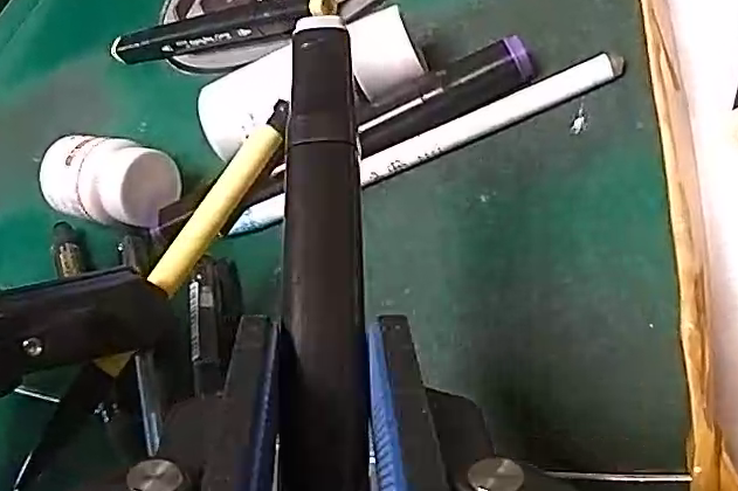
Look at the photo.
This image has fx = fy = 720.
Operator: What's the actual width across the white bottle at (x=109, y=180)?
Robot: 1.3 inches
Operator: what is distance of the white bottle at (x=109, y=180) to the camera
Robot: 10.3 inches
